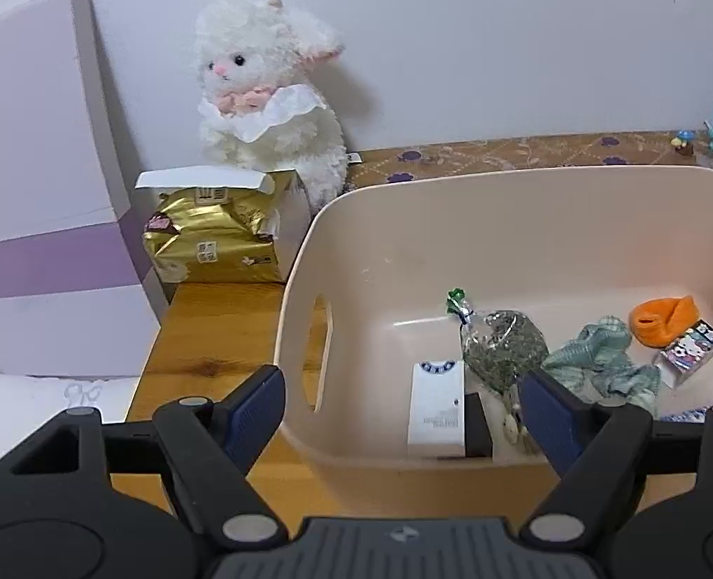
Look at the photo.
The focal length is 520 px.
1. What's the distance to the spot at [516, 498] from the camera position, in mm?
197 mm
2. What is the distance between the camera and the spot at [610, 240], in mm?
344 mm
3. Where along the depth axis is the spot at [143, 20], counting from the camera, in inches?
20.7 in
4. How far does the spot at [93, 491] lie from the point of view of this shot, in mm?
66 mm
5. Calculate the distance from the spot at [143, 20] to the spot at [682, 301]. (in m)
0.626 m
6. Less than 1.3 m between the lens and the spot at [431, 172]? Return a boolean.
True
